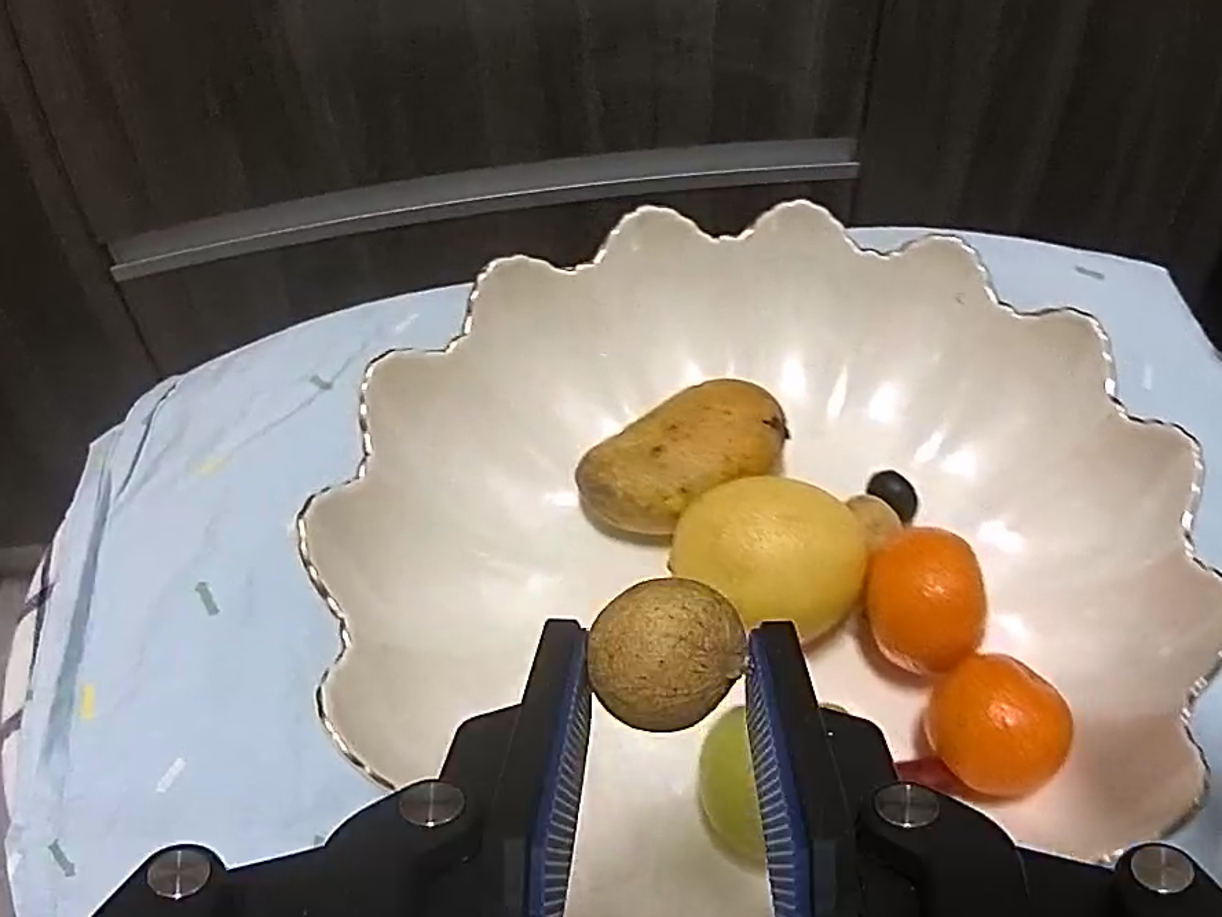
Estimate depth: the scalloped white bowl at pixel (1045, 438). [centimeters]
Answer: around 29.4 cm
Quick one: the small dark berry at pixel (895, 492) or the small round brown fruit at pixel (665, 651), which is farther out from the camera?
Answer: the small dark berry
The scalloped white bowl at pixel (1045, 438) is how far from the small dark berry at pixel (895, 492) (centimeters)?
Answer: around 6.4 cm
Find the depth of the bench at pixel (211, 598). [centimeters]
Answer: around 27.9 cm
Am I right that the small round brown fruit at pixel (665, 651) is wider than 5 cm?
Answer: no
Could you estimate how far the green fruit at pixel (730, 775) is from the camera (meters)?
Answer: around 0.207 m
